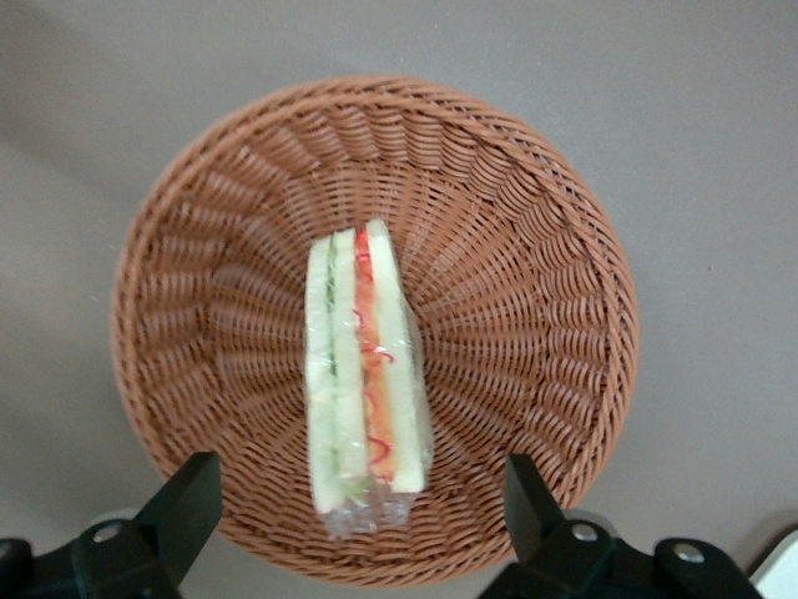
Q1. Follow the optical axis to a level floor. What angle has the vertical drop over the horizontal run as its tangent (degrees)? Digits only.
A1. 79

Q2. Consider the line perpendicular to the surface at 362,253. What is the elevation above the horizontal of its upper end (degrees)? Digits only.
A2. 44

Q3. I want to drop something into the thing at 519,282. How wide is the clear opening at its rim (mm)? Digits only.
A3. 273

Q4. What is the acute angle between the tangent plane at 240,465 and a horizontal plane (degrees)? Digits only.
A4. 57

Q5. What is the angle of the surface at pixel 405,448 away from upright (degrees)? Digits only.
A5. 53

